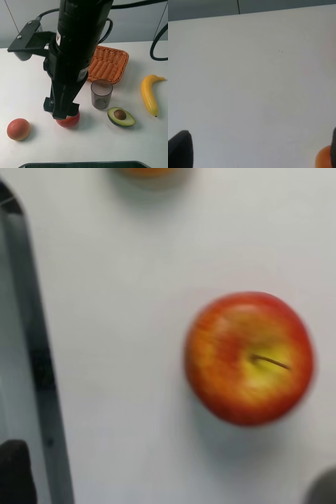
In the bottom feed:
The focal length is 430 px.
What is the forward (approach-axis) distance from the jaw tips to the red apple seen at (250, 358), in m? 0.108 m
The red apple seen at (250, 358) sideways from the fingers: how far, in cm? right: 3.4 cm
